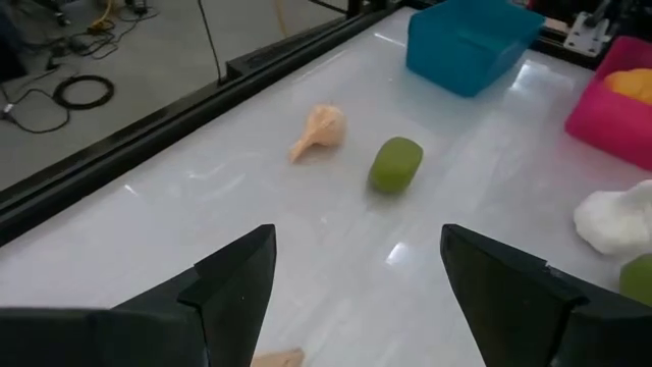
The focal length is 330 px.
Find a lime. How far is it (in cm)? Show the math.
Pixel: (395, 162)
Edge pixels: (381, 193), (408, 139)
Apparent size = √((408 − 381)² + (193 − 139)²) = 60 px
Physical size ≈ 5.7 cm
Distance = focal length × physical size ÷ apparent size = 330 × 5.7 ÷ 60 = 31.4 cm
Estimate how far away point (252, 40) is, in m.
2.06
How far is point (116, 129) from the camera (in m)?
1.45
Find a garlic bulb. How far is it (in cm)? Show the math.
Pixel: (321, 129)
Edge pixels: (303, 129), (336, 146)
Apparent size = √((336 − 303)² + (146 − 129)²) = 37 px
Physical size ≈ 3.7 cm
Distance = focal length × physical size ÷ apparent size = 330 × 3.7 ÷ 37 = 33.0 cm
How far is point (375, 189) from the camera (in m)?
0.32
